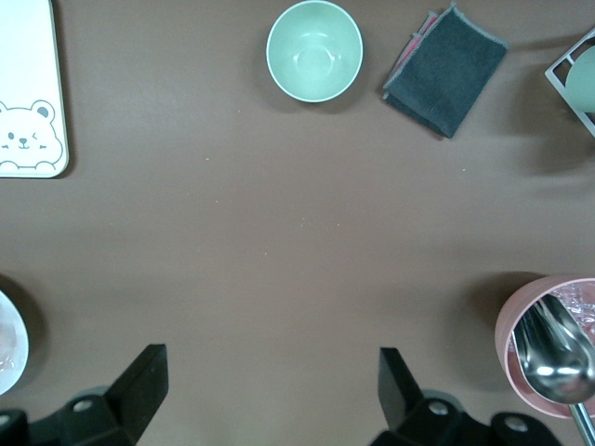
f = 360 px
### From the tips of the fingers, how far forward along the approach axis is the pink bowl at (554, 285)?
About 10.8in.

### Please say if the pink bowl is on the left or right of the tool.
Right.

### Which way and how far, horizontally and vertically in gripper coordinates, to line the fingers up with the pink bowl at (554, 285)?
13.1in to the right and 2.0in down.

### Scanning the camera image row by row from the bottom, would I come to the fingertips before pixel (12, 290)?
Yes.

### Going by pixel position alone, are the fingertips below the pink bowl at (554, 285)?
Yes.

